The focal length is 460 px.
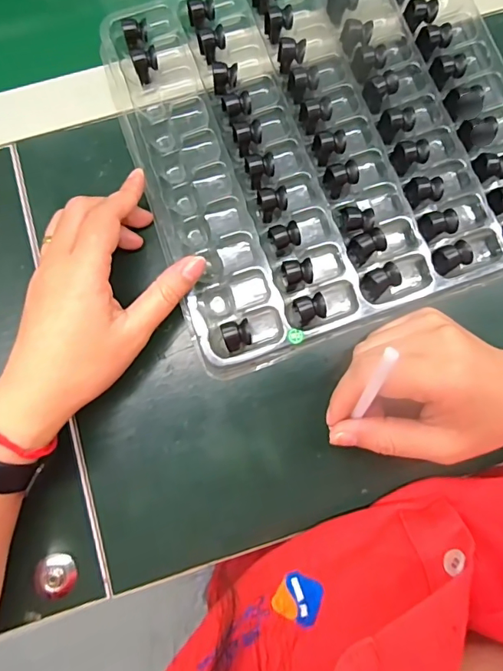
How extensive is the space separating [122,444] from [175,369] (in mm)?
56

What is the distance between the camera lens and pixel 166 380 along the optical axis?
31.5 centimetres

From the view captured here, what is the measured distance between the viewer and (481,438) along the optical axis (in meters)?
0.249

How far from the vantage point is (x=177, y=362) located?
0.315m

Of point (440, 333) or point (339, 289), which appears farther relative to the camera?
point (339, 289)

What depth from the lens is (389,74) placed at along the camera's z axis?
280 mm

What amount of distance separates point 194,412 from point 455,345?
6.51 inches

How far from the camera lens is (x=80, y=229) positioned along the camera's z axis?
10.31 inches

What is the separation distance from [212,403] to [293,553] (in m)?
0.096

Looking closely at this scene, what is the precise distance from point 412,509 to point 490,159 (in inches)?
8.63

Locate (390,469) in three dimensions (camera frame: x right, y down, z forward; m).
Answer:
(0.089, 0.081, 0.310)

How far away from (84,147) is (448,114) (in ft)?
0.821

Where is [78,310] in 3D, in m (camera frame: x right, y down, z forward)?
(-0.092, -0.016, 0.253)

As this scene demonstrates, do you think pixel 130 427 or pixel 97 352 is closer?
pixel 97 352

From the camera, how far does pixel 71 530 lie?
0.317 metres

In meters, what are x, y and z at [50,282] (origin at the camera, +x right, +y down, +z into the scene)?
(-0.109, -0.031, 0.256)

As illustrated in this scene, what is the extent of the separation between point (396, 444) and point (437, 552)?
0.052 meters

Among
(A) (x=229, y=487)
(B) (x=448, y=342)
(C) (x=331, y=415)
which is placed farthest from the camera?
(A) (x=229, y=487)

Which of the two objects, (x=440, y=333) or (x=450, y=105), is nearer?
(x=440, y=333)

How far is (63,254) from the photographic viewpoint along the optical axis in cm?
25.9

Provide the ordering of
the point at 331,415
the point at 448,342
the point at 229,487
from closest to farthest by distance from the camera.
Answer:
the point at 448,342 < the point at 331,415 < the point at 229,487

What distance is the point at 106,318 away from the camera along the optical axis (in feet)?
0.854

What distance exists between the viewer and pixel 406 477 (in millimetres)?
310
